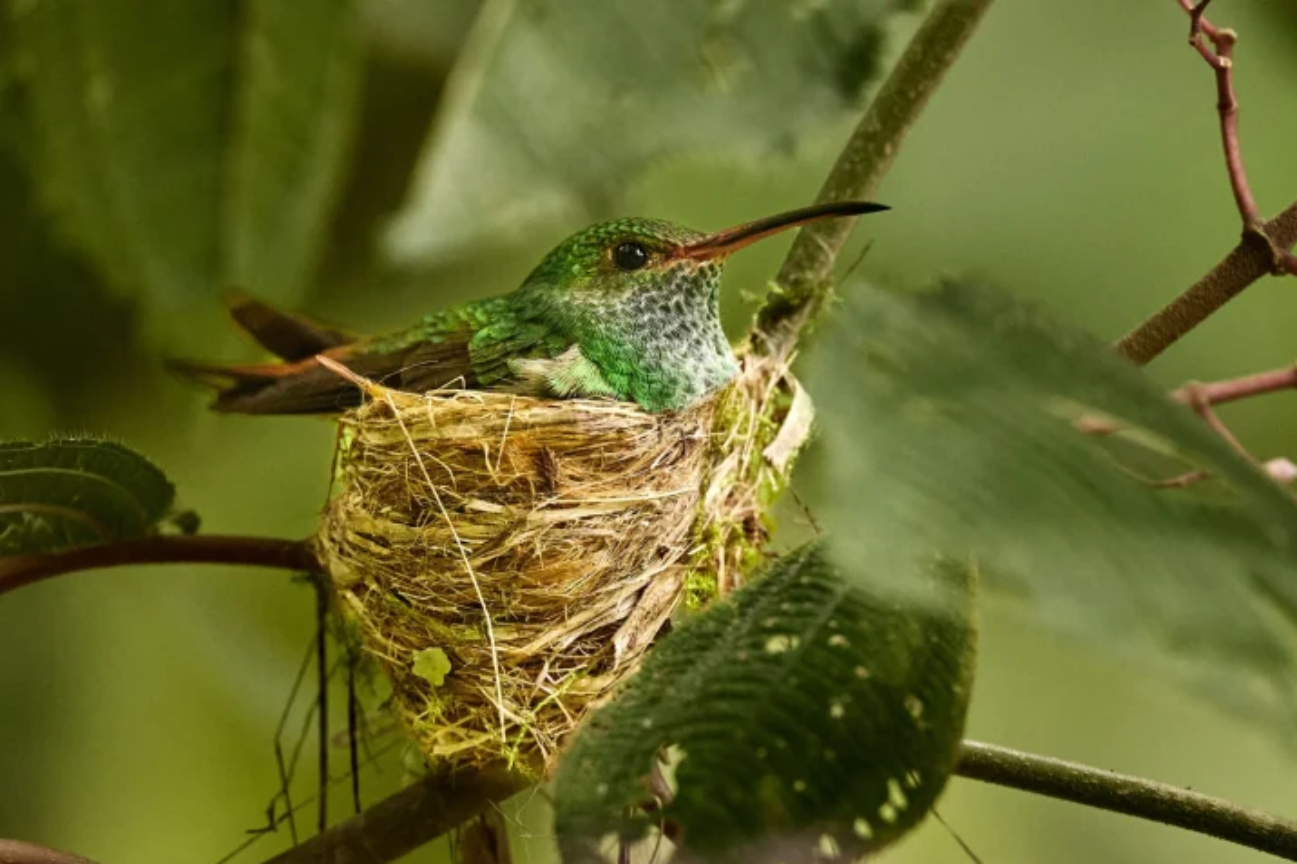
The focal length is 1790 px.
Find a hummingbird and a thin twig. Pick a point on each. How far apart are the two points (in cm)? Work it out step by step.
Hummingbird: at (529, 332), depth ~ 19.0 cm
Thin twig: at (323, 694), depth ~ 18.8 cm
Gap in the image plane ~ 4.4 cm
Depth gap = 19.0 - 18.8 = 0.2 cm
Straight-line distance = sqrt(gap in the image plane**2 + depth gap**2) = sqrt(4.4**2 + 0.2**2) = 4.4 cm
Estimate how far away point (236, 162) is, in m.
0.162
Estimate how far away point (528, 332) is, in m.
0.190
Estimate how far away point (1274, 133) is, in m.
0.224
